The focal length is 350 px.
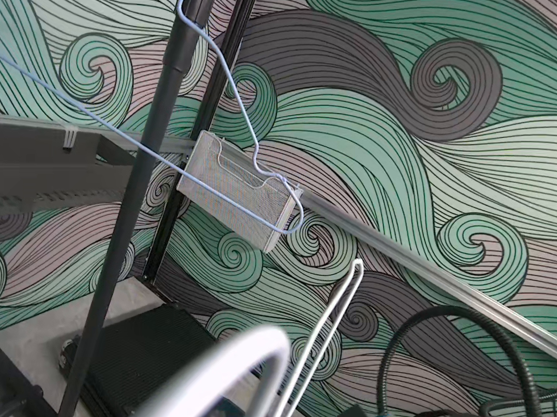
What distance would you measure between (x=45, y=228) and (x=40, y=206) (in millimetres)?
270

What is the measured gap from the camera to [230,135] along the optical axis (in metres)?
0.886

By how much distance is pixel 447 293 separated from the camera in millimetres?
753

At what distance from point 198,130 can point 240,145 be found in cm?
11.4

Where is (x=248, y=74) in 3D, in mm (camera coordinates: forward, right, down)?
(854, -78, -300)

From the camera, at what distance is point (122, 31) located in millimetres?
585

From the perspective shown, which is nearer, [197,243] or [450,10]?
[450,10]

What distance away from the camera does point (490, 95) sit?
2.285ft

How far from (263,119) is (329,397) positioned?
25.62 inches

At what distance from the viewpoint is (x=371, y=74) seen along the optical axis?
76.1 centimetres

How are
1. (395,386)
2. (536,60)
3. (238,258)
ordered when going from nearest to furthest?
(536,60)
(395,386)
(238,258)

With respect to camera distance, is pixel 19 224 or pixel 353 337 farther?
pixel 353 337

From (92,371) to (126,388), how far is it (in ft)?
0.215

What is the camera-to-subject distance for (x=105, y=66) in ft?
1.919

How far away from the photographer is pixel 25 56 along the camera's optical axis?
0.465 meters

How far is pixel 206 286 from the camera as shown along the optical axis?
954 mm

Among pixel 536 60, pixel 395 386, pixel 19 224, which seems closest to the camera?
pixel 19 224

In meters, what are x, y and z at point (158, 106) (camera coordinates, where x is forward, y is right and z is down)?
(0.350, -0.125, -0.097)

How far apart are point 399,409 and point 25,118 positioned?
0.906 metres

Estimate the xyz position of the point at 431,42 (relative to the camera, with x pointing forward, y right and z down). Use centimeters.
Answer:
(72.0, 27.8, -29.0)

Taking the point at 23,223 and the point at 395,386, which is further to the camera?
the point at 395,386

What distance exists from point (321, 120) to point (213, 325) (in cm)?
58.2

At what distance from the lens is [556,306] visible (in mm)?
694
